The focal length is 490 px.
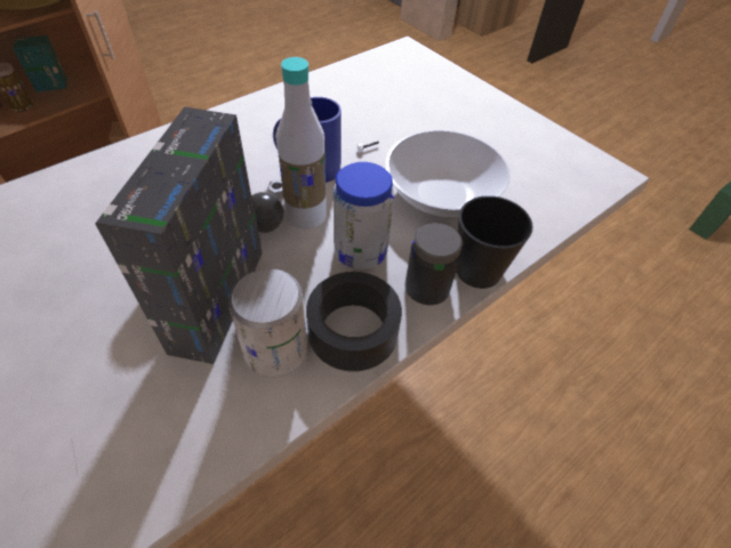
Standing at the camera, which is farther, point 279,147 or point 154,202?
point 279,147

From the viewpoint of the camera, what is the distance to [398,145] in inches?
29.56

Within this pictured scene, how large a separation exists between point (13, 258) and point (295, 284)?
0.421 m

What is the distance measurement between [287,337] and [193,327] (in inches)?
3.82

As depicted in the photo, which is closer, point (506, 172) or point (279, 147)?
point (279, 147)

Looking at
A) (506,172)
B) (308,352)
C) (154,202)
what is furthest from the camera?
(506,172)

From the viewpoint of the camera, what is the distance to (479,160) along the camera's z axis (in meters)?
0.771

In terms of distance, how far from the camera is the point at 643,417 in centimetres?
142.5

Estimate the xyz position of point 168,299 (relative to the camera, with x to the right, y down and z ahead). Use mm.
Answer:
(-189, 25, 470)

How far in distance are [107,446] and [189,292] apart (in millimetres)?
188

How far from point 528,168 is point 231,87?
201.3 centimetres

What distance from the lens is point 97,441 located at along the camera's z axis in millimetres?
503

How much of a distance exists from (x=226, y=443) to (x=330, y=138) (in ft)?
1.420

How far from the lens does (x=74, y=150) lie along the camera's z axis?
6.752 feet

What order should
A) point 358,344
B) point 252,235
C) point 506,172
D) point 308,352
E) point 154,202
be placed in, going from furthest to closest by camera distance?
1. point 506,172
2. point 252,235
3. point 308,352
4. point 358,344
5. point 154,202

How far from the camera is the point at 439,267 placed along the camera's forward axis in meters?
0.565

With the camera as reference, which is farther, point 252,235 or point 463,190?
point 463,190

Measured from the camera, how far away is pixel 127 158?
785 mm

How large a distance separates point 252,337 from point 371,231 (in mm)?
200

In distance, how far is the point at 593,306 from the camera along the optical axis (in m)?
1.670

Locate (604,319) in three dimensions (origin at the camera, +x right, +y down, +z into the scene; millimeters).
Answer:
(801, 151, 1639)

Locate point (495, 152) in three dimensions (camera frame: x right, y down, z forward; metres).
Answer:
(0.198, -0.186, 0.750)

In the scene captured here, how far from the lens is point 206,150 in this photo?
46.3cm
